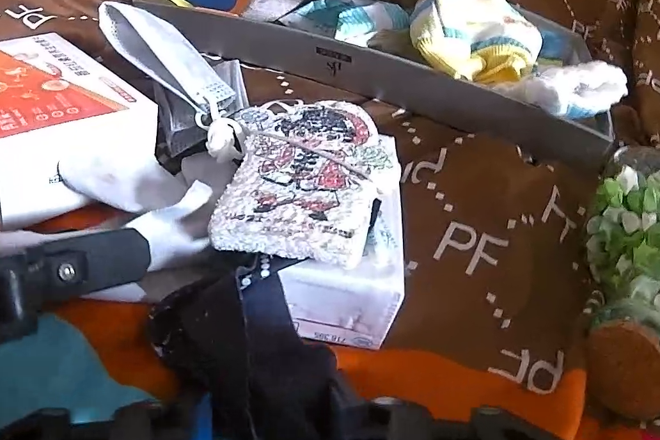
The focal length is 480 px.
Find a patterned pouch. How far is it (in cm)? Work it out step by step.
Position in the image: (308, 183)
Edge pixels: (237, 169), (380, 191)
Size in pixels = sqrt((380 - 237)^2 + (191 - 169)^2) = 145 px
True size ≈ 5.5 cm
Distance from the camera = focal length * true size / size in pixels = 480 * 5.5 / 145 = 18.2 cm
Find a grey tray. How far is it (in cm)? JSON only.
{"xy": [391, 71], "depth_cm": 26.7}
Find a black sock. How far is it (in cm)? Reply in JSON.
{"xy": [257, 368], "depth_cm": 13.5}
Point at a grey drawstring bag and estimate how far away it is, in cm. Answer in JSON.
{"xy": [161, 61], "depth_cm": 20.0}
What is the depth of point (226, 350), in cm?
14.1
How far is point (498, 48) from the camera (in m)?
0.258
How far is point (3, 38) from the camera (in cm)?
26.4
